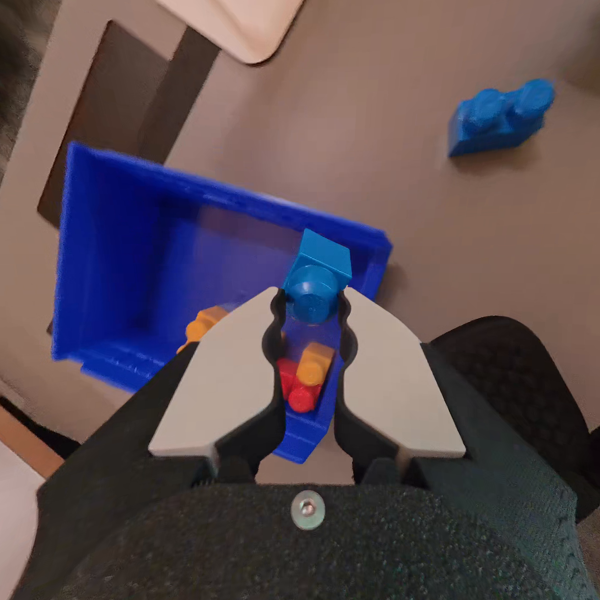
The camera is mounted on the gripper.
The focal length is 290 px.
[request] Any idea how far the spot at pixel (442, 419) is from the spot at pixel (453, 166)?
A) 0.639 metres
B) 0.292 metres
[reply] B
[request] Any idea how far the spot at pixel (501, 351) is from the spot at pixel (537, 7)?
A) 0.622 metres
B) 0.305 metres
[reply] B
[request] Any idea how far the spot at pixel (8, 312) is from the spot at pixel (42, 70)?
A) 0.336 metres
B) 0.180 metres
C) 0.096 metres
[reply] A
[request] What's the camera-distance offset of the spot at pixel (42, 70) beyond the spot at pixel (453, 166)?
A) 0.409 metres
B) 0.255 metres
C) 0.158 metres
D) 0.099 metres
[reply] D
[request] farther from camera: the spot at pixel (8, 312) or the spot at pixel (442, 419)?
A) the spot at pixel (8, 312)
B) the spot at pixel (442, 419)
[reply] A
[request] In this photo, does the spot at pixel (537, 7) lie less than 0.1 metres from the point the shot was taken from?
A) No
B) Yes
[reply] A
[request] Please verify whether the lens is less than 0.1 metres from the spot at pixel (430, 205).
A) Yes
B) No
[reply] B
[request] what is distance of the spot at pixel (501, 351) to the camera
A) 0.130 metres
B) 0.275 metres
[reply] B
